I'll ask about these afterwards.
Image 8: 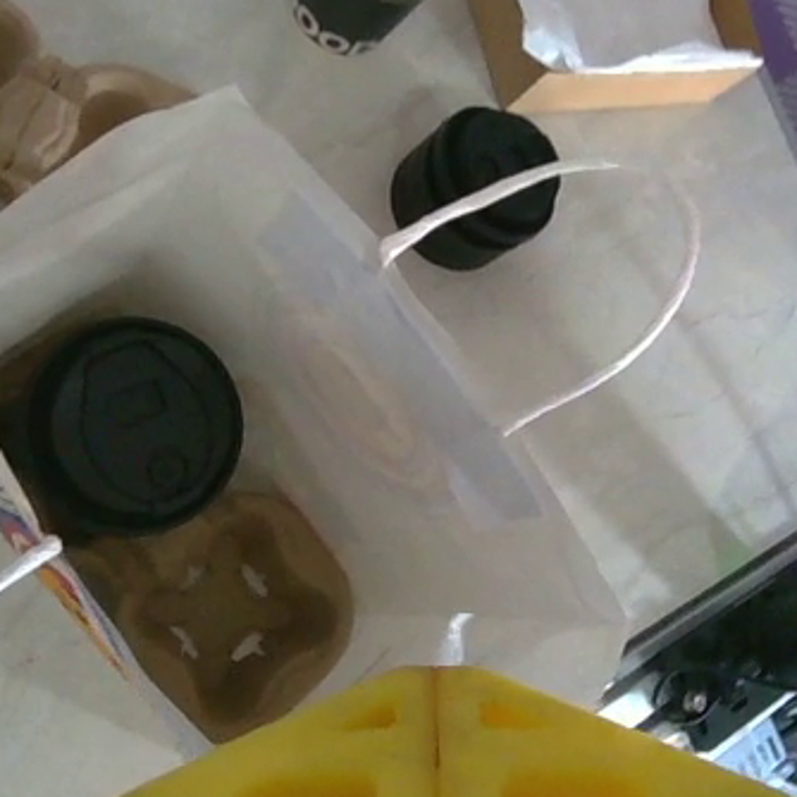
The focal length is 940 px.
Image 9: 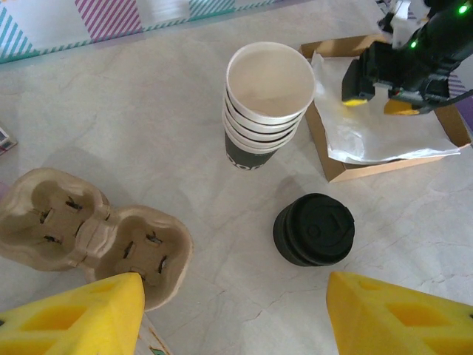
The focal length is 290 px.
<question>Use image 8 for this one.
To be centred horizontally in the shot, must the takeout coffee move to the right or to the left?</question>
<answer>right</answer>
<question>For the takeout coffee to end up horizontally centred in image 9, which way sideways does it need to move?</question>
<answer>left</answer>
